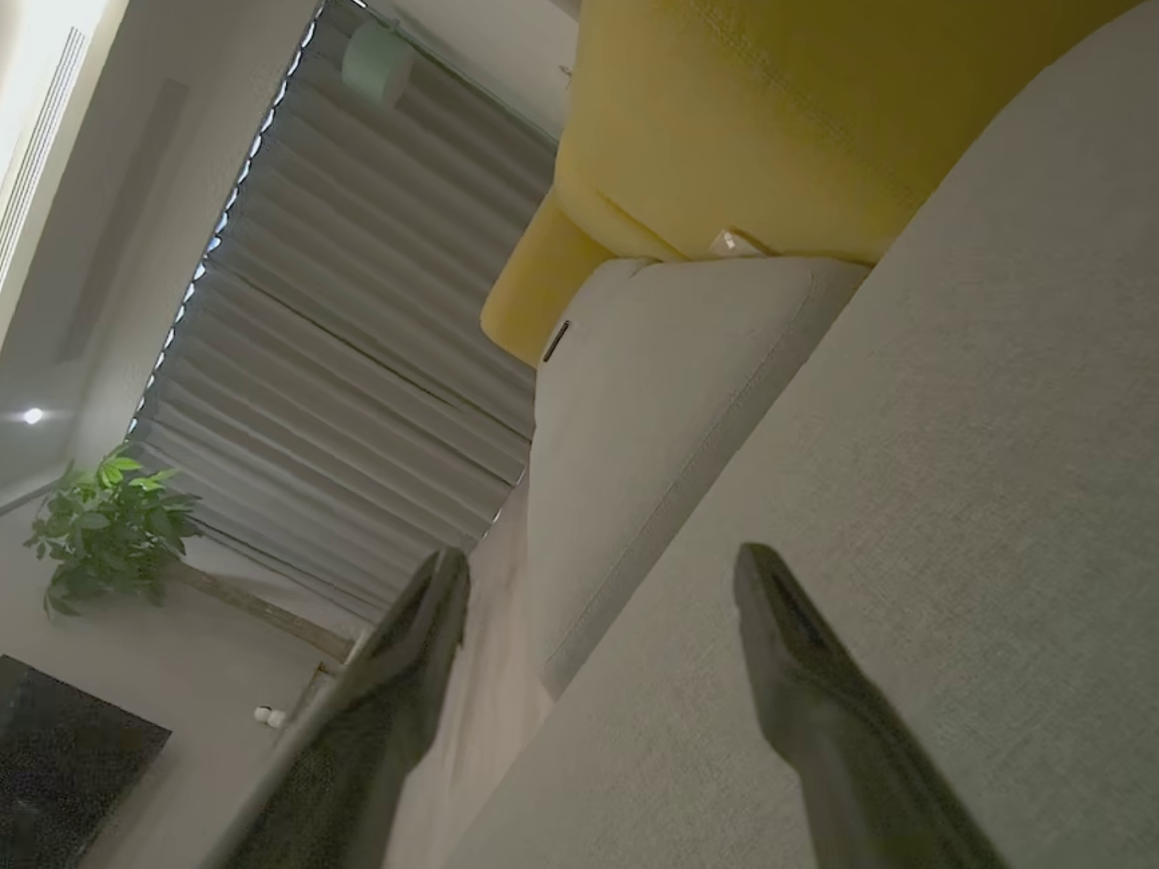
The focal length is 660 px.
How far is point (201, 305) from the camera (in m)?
3.520
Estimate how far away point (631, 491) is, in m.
0.707
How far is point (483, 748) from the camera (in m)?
1.859
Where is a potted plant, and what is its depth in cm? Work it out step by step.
Location: (112, 523)
Edge pixels: (64, 614), (145, 473)
Span in pixels = sqrt((145 - 64)**2 + (614 - 473)**2) = 163 px
Actual span ~ 74.2 cm
Distance from the camera = focal length * actual span / span in pixels = 660 * 74.2 / 163 = 300.4 cm
